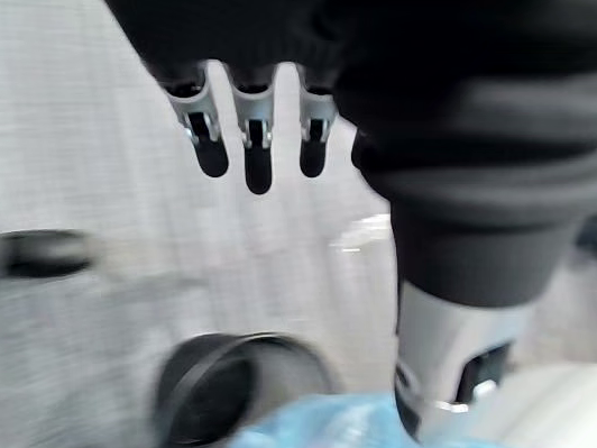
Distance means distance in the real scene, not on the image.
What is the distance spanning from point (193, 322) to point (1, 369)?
0.254 m

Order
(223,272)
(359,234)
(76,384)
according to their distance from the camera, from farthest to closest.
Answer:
(359,234)
(223,272)
(76,384)

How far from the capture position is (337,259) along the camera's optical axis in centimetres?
77.3

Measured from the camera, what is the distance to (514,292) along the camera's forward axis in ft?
0.208

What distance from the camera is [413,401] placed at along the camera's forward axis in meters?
0.084

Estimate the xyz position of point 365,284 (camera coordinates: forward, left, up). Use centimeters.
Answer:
(81.2, -16.2, -14.7)

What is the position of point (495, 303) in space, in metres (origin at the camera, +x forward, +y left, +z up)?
(0.065, -0.038, -0.015)

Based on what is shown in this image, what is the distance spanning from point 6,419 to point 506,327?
586 mm

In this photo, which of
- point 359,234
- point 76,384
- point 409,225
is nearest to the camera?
point 409,225

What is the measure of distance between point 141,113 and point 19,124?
17.2cm

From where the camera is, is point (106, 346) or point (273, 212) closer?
point (106, 346)

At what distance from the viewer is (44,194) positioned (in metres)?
0.483

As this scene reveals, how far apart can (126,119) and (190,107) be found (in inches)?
19.93

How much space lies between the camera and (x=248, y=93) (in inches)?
5.29

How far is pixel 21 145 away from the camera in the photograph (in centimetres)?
48.2

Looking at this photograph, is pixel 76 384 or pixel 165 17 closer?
pixel 165 17

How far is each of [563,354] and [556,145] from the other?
1362mm

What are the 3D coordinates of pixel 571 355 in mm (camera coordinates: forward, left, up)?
(1081, -882, -425)

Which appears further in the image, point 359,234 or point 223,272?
point 359,234

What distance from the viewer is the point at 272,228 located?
687 mm

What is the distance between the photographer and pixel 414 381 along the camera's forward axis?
82 millimetres

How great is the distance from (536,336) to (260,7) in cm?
125.2

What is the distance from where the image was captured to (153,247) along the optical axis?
550mm
